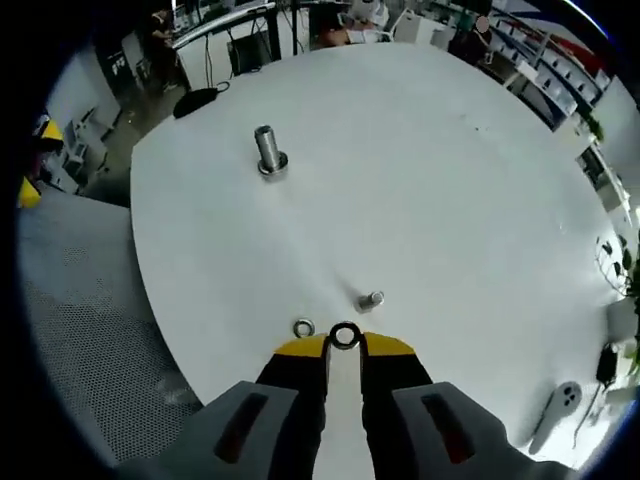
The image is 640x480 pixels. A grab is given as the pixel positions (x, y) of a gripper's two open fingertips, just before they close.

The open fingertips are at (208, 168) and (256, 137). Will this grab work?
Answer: No

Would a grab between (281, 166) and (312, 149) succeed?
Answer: No

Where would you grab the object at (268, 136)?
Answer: [[254, 161], [283, 143]]

